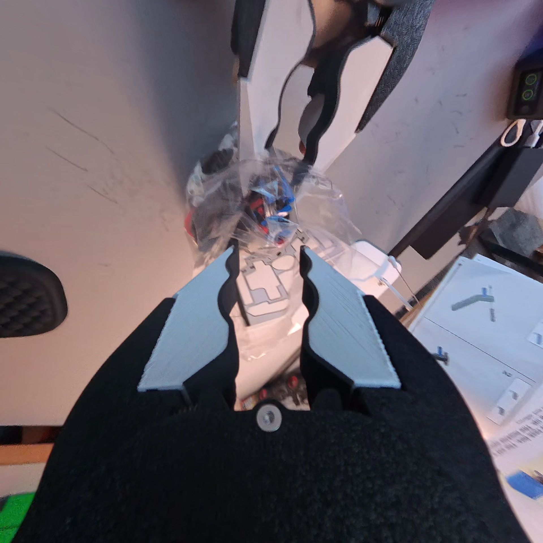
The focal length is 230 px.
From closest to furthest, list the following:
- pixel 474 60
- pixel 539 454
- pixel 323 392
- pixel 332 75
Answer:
1. pixel 323 392
2. pixel 332 75
3. pixel 539 454
4. pixel 474 60

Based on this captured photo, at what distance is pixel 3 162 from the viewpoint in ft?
0.757

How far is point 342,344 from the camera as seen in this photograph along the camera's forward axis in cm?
7.4

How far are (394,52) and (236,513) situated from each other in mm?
192

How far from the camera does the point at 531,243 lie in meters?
1.804

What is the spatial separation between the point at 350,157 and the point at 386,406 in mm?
344

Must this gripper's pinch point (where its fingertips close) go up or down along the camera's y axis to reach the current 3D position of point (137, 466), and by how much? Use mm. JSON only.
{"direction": "down", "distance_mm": 52}

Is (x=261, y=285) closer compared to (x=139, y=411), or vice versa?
(x=139, y=411)

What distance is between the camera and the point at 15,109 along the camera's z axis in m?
0.214

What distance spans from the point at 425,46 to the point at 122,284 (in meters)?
0.505

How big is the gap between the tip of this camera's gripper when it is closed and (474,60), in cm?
40.1

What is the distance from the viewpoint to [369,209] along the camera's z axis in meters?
0.386

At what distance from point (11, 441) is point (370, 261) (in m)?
0.789

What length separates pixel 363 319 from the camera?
0.083 metres

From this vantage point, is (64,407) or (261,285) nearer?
(261,285)

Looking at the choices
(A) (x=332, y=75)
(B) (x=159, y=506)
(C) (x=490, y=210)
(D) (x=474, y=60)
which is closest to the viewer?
(B) (x=159, y=506)

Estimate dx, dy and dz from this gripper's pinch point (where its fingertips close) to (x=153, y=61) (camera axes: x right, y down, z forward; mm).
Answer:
(-114, -189, 68)

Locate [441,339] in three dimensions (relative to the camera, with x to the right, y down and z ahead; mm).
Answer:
(207, 83, 278)

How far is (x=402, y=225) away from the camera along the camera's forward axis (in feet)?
1.392

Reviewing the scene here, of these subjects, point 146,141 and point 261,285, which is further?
point 146,141

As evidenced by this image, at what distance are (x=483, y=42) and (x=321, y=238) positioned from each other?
1.271 ft

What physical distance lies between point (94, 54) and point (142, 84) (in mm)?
40

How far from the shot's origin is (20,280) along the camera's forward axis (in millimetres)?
277

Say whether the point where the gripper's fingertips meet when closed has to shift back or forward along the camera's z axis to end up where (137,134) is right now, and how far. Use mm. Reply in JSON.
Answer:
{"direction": "forward", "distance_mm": 95}

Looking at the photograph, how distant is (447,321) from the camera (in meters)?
0.278

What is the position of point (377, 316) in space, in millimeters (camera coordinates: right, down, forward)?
(39, 17, 84)

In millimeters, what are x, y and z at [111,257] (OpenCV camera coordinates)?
(-219, -19, 312)
